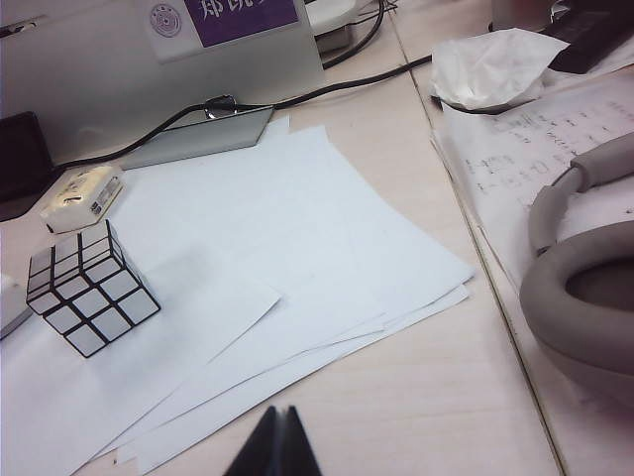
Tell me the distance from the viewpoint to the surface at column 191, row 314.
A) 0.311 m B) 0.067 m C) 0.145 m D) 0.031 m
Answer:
A)
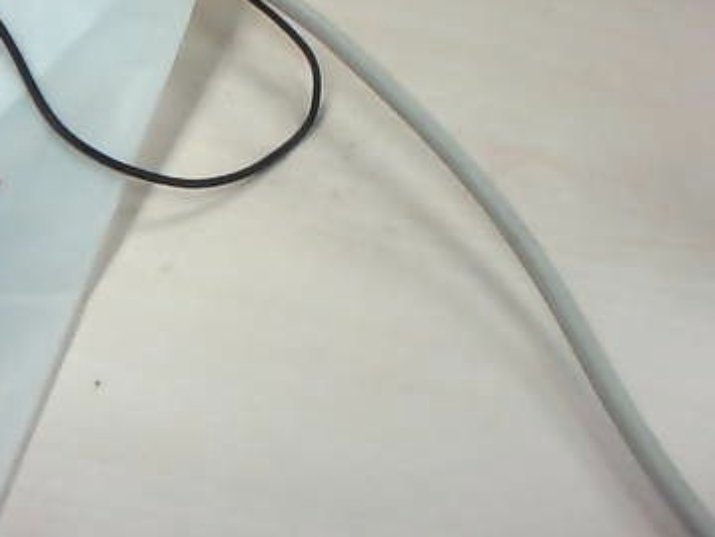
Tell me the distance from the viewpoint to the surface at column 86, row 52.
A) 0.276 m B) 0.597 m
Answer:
A)
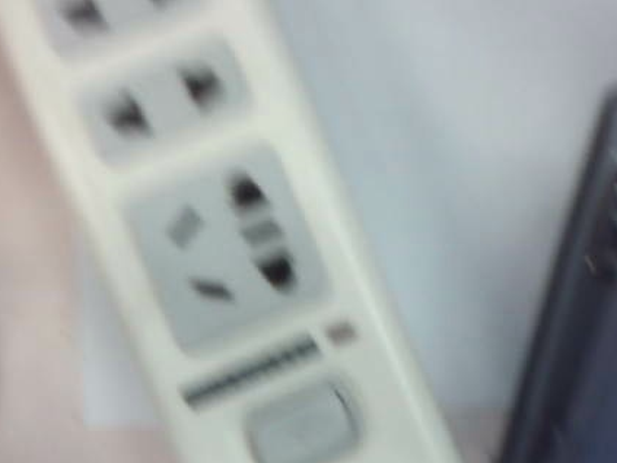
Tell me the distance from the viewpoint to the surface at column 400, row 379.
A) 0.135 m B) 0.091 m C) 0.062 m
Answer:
A)
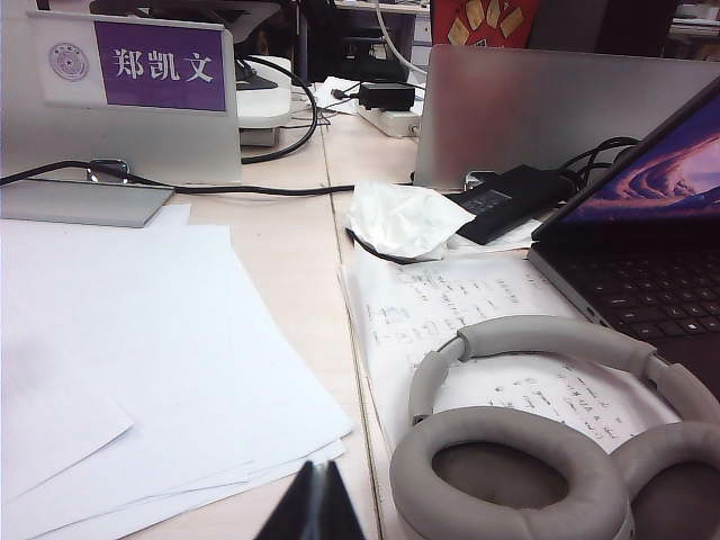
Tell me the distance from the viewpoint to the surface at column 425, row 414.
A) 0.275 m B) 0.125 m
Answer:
A)
